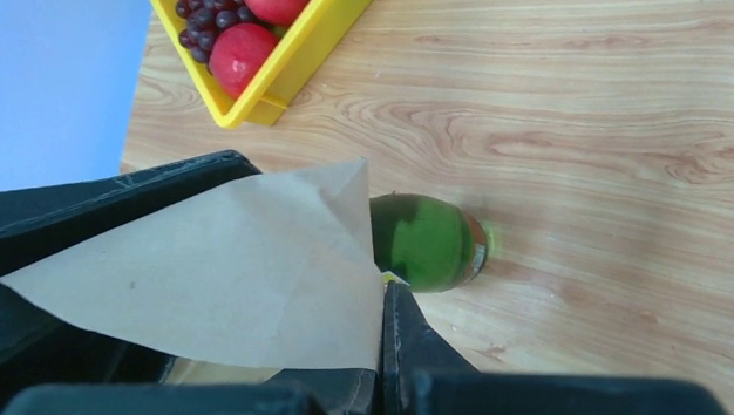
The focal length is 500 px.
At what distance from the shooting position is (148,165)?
0.69 meters

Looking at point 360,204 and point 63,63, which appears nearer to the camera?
point 360,204

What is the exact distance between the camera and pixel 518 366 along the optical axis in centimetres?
35.9

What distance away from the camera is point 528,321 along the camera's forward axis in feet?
1.18

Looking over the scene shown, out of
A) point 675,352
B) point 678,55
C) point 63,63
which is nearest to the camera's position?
point 675,352

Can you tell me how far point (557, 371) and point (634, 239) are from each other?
105 mm

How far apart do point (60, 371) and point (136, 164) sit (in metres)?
0.63

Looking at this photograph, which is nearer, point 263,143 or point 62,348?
point 62,348

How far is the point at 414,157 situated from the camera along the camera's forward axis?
437 millimetres

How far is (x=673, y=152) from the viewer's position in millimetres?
319

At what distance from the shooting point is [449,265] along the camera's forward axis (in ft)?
1.10

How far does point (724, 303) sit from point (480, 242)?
15.6 centimetres

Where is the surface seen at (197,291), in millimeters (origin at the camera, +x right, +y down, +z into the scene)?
(-37, 19, 112)

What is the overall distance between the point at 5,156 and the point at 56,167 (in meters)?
0.06

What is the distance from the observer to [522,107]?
1.263ft

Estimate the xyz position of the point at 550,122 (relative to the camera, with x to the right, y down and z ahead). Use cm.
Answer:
(13.6, -6.3, 37.0)

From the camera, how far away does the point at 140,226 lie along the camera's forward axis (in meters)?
0.12

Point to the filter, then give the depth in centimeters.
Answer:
(221, 271), 11.7 centimeters
